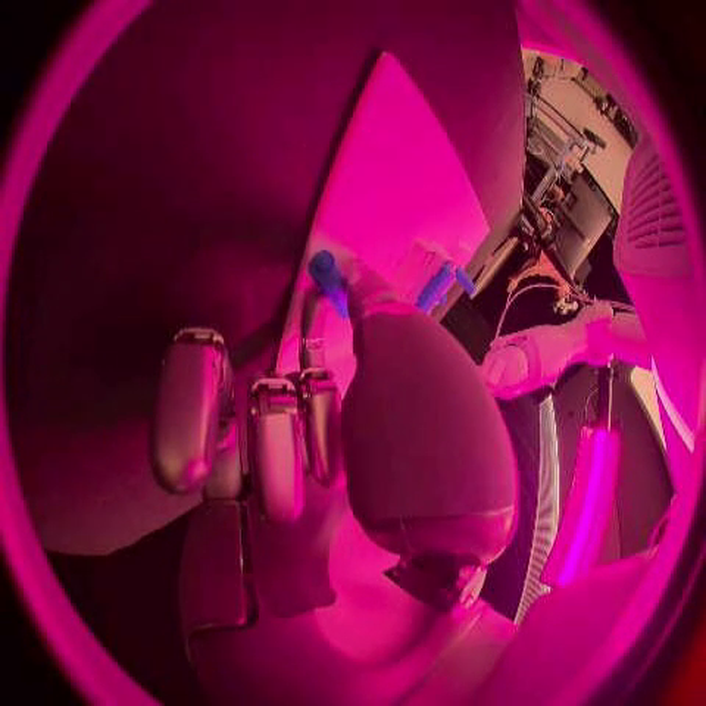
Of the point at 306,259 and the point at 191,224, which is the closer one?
the point at 191,224

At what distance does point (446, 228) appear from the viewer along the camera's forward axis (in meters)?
0.178

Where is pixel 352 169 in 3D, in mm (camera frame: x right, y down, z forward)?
(2, -67, 76)

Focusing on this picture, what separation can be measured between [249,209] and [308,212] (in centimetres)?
2.8

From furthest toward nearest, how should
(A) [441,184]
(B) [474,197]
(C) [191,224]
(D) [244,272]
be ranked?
1. (B) [474,197]
2. (A) [441,184]
3. (D) [244,272]
4. (C) [191,224]

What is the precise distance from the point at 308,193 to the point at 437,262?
14.9 cm

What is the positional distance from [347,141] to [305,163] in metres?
0.020

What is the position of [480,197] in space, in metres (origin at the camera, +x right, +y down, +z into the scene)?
(0.160, -0.149, 0.178)

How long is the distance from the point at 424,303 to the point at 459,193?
0.343ft

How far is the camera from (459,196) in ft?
0.491

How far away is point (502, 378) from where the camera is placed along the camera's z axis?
312 millimetres

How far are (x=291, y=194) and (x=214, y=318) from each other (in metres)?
0.062

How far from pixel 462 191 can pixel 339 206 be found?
14.5 centimetres

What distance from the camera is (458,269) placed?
0.910 feet

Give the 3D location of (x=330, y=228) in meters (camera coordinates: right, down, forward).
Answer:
(-0.009, -0.051, 0.094)

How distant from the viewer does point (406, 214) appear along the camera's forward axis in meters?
0.122

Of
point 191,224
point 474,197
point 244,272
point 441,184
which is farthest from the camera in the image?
point 474,197

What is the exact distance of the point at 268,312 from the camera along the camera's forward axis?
11.2 cm

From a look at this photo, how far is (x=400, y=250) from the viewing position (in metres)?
0.153

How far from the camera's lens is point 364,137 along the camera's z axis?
0.221ft

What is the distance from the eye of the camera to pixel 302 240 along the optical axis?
0.298ft

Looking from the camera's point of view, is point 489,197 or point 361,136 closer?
point 361,136

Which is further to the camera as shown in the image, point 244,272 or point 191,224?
point 244,272
